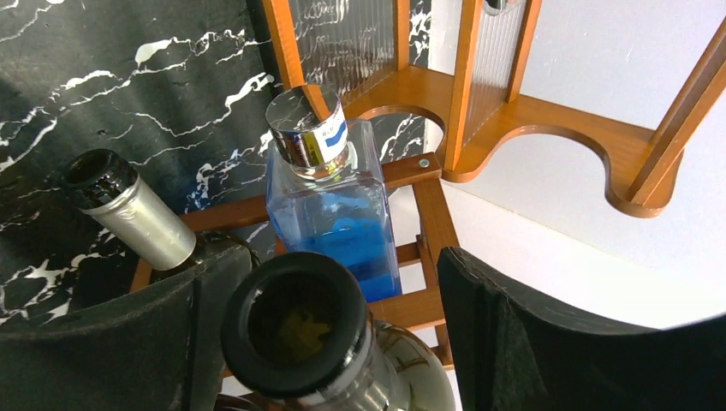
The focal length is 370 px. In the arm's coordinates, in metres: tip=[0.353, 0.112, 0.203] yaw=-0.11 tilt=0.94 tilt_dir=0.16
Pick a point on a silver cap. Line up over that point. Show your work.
Silver cap: pixel (306, 119)
Where the gripper would land: (117, 130)
Error right in the picture ≈ 0.023 m
Error up in the picture ≈ 0.039 m
Picture right, in the arm's axes = (cos(yaw), sin(yaw)) = (cos(-0.11), sin(-0.11)) = (0.994, -0.110)
Picture up, in the arm's axes = (-sin(yaw), cos(yaw)) = (0.110, 0.994)
Move = error right · picture right + error up · picture up = 0.023 · (0.994, -0.110) + 0.039 · (0.110, 0.994) = (0.027, 0.036) m
New position = tip + move = (0.353, 0.112) + (0.027, 0.036) = (0.380, 0.148) m
Distance to move = √(0.027² + 0.036²) = 0.045 m
Lined up before the move (within 0.02 m)? 0.045 ≥ 0.02, so no
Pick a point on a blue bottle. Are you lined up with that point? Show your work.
Blue bottle: pixel (329, 213)
Where the gripper would land: (117, 130)
Error right in the picture ≈ 0.025 m
Error up in the picture ≈ -0.009 m
Picture right, in the arm's axes = (cos(yaw), sin(yaw)) = (cos(-0.11), sin(-0.11)) = (0.994, -0.110)
Picture up, in the arm's axes = (-sin(yaw), cos(yaw)) = (0.110, 0.994)
Move = error right · picture right + error up · picture up = 0.025 · (0.994, -0.110) + (-0.009) · (0.110, 0.994) = (0.024, -0.012) m
New position = tip + move = (0.353, 0.112) + (0.024, -0.012) = (0.377, 0.100) m
Distance to move = √(0.024² + (-0.012)²) = 0.027 m
Lined up (within 0.02 m)? 0.027 ≥ 0.02, so no
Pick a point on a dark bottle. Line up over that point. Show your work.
Dark bottle: pixel (110, 193)
Where the gripper would land: (117, 130)
Error right in the picture ≈ -0.042 m
Error up in the picture ≈ 0.012 m, ignoring height (the point only appears below the landing spot because of the viewpoint)
Picture right, in the arm's axes = (cos(yaw), sin(yaw)) = (cos(-0.11), sin(-0.11)) = (0.994, -0.110)
Picture up, in the arm's axes = (-sin(yaw), cos(yaw)) = (0.110, 0.994)
Move = error right · picture right + error up · picture up = -0.042 · (0.994, -0.110) + 0.012 · (0.110, 0.994) = (-0.040, 0.017) m
New position = tip + move = (0.353, 0.112) + (-0.040, 0.017) = (0.313, 0.129) m
Distance to move = √((-0.040)² + 0.017²) = 0.043 m
Lined up before the move (within 0.02 m)? 0.043 ≥ 0.02, so no
